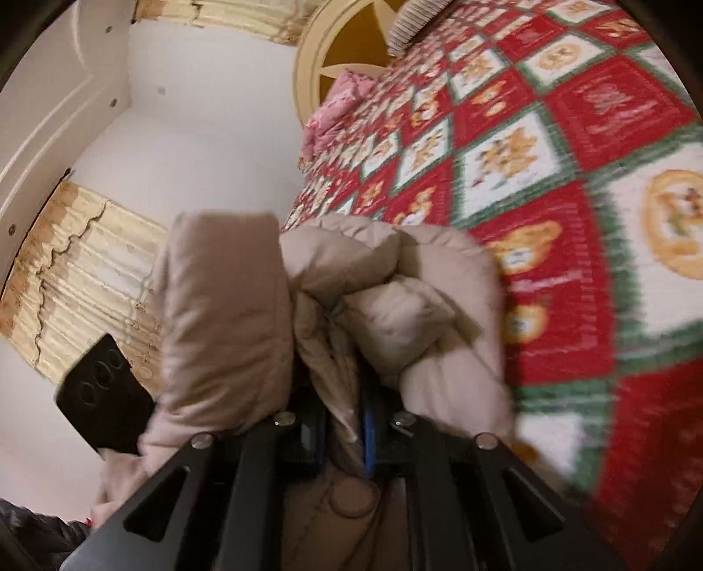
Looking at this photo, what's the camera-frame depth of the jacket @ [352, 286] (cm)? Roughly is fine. 11 cm.
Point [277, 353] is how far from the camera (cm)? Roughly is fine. 9 cm.
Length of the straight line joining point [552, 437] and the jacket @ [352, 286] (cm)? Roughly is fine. 10 cm.
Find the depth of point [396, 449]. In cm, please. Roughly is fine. 7 cm.
